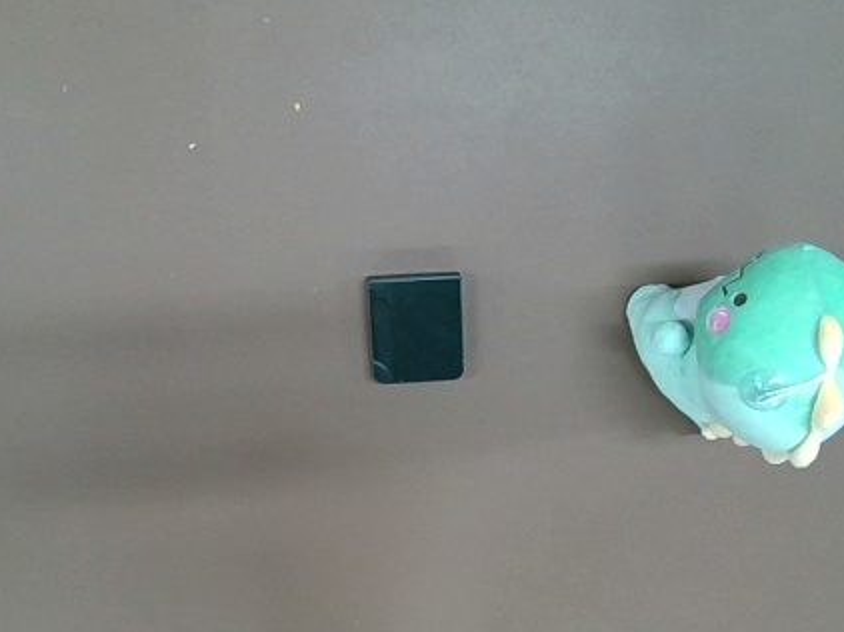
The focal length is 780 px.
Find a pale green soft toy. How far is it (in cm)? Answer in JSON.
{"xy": [767, 353], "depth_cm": 44.0}
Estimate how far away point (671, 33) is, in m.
0.543
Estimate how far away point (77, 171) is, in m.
0.573
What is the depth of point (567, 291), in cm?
59.8
